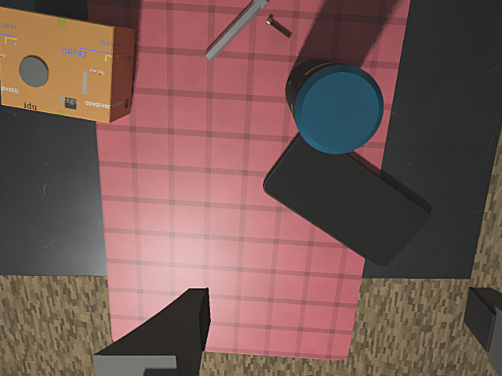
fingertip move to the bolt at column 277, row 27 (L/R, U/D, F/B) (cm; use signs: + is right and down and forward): (-2, -12, 22)
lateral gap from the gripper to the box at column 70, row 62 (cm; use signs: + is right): -18
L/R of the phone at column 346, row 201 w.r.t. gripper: right
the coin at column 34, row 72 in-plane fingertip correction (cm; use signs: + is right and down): (-21, -8)
